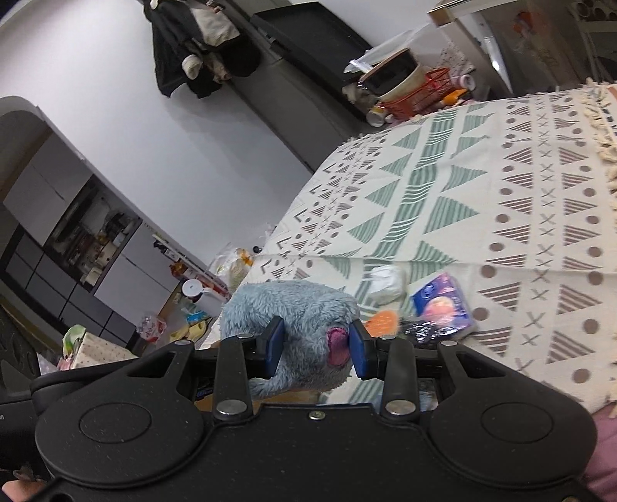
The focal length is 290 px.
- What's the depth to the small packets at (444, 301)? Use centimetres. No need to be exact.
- 27 cm
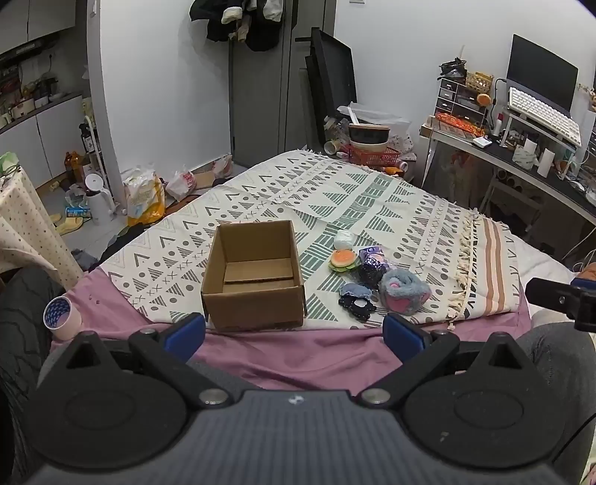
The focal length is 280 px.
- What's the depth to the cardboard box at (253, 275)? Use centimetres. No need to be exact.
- 56 cm
